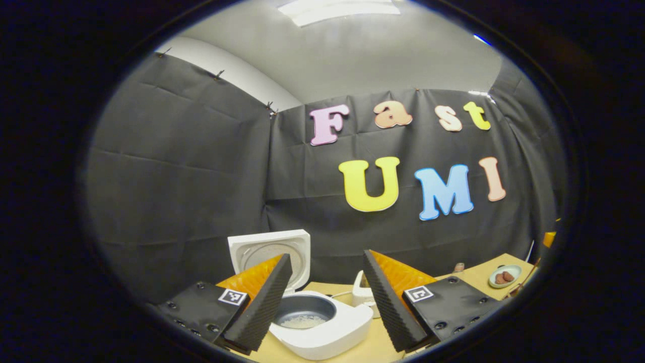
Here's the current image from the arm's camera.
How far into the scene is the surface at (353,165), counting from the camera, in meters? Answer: 0.909 m
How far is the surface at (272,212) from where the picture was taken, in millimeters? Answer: 1031 mm
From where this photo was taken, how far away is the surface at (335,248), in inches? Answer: 33.2 in
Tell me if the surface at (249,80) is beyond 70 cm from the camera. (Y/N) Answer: Y
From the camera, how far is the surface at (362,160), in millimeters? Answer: 894 mm
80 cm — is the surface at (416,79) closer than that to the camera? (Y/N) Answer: N
